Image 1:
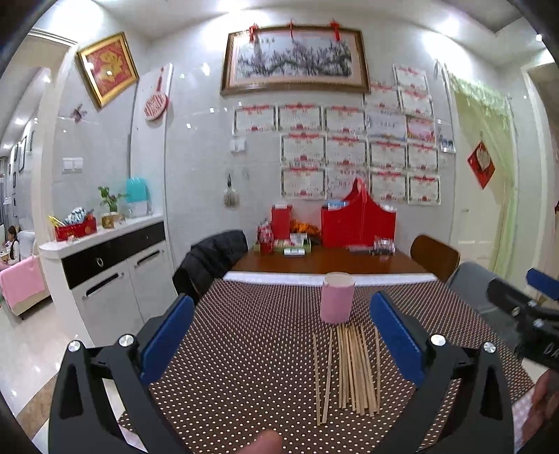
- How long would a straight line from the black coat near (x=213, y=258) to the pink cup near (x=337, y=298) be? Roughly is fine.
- My estimate is 0.58 meters.
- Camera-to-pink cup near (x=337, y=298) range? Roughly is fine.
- Looks like 0.48 meters.
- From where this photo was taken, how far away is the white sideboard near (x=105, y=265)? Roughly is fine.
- Depth: 0.82 meters.
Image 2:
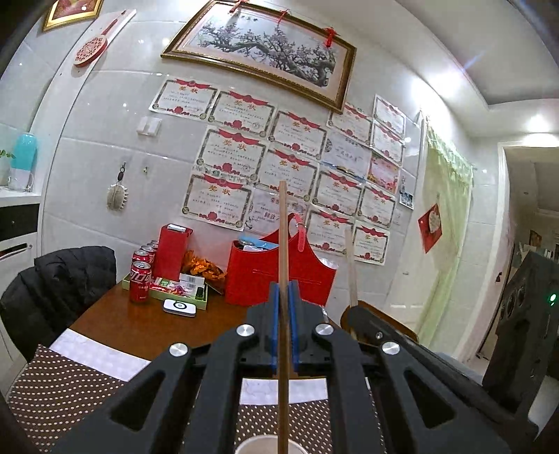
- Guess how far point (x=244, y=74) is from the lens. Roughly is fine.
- About 0.80 meters.
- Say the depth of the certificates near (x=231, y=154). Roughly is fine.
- About 0.85 meters from the camera.
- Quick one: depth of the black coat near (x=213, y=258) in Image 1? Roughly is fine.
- 0.88 meters or so.
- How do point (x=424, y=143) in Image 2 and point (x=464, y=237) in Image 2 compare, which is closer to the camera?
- Going with point (x=424, y=143) in Image 2.
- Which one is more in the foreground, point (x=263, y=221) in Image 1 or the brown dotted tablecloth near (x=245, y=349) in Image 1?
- It's the brown dotted tablecloth near (x=245, y=349) in Image 1.
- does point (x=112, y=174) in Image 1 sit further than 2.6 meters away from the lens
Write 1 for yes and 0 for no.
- 0
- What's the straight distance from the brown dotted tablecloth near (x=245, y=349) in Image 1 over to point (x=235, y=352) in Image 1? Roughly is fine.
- 0.02 meters or so.
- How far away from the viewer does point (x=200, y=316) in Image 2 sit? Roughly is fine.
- It's roughly 0.57 meters from the lens.
